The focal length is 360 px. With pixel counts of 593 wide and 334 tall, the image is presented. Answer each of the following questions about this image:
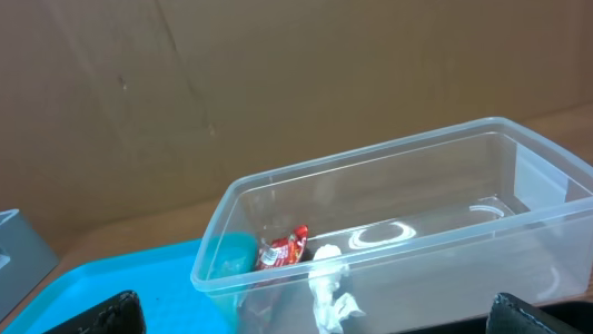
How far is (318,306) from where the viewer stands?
280 millimetres

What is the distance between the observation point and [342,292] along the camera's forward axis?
0.888 ft

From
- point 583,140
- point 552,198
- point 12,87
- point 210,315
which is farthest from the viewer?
point 12,87

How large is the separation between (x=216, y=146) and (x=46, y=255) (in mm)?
311

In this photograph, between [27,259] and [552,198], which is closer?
[552,198]

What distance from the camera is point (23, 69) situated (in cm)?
56.8

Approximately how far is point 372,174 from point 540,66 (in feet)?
1.231

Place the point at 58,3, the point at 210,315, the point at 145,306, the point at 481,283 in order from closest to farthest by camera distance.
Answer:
the point at 481,283 < the point at 210,315 < the point at 145,306 < the point at 58,3

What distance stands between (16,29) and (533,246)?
0.697m

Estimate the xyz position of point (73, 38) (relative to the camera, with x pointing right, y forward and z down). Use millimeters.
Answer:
(-327, 550, -189)

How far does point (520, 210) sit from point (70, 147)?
0.669m

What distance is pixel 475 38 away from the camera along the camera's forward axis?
54.9 cm

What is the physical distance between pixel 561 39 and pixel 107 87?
0.715 metres

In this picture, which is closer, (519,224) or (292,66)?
(519,224)

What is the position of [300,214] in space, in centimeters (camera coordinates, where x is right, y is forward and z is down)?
(0.6, 44.8, 5.9)

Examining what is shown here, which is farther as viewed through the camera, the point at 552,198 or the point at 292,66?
the point at 292,66

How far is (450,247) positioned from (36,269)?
1.929 ft

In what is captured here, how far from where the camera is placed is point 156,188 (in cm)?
65.0

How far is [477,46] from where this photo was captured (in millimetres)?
553

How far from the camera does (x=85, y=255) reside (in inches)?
23.35

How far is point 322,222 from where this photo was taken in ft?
1.478

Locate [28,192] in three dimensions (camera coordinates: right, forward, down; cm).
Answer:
(-47.3, 65.4, 4.5)

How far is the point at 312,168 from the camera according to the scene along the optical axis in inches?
16.96
